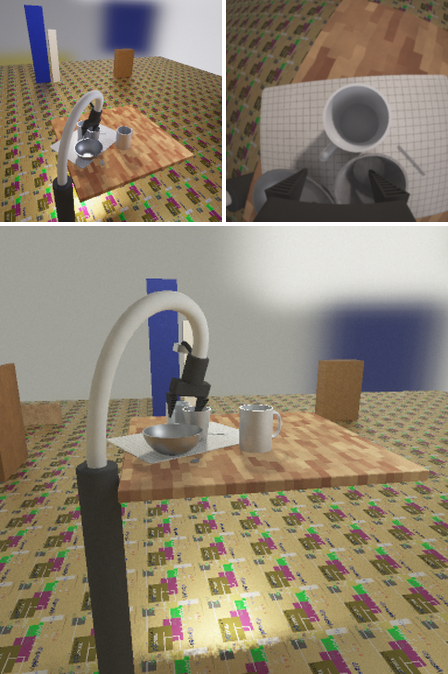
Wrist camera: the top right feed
In image space, the end effector points at the cup seen at x=359, y=179 after moving down.
In the gripper frame, the vertical correction needed to align with the mug seen at x=355, y=119 is 5.4 centimeters up.
The driver bit sits 13.0 centimeters from the gripper's fingertips.
For alignment with the mug seen at x=355, y=119, the direction of travel is right.
Taken left-right from the claw, the cup seen at x=359, y=179 is located 3.5 centimeters to the right.
